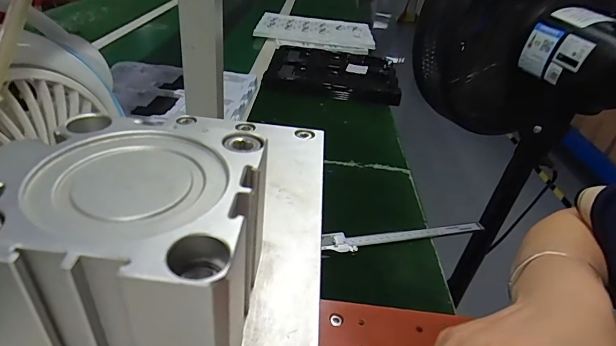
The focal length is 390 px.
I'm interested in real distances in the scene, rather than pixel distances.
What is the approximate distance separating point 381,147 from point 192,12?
45.1cm

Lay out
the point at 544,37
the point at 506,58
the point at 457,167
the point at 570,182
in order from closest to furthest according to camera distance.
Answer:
the point at 544,37 < the point at 506,58 < the point at 457,167 < the point at 570,182

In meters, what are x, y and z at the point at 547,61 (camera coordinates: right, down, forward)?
(0.330, -0.153, 0.549)

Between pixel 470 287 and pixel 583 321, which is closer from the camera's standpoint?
pixel 583 321

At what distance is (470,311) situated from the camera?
79.3 centimetres

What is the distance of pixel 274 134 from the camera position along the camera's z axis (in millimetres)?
191

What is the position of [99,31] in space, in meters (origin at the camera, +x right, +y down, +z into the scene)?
(-0.666, -0.453, 1.220)

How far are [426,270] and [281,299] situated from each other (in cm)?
39.2

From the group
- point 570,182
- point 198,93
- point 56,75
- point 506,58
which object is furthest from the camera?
point 570,182

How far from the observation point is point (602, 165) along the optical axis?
1.87 metres

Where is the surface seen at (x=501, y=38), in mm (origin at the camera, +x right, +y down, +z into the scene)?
(297, -206, 609)

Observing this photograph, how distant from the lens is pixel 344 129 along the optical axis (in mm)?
777

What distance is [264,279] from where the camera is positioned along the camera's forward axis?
114 mm

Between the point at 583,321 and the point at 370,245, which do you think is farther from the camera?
the point at 370,245

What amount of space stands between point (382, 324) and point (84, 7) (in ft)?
4.61

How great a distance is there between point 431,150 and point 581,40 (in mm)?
393

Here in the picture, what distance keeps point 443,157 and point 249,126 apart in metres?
0.76

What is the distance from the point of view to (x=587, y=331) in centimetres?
19.5

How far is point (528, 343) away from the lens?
18.6 cm

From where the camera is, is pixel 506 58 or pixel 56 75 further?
pixel 506 58

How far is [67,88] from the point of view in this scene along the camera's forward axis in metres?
0.30

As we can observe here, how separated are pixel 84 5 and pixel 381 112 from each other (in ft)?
3.49

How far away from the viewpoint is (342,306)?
0.886 ft
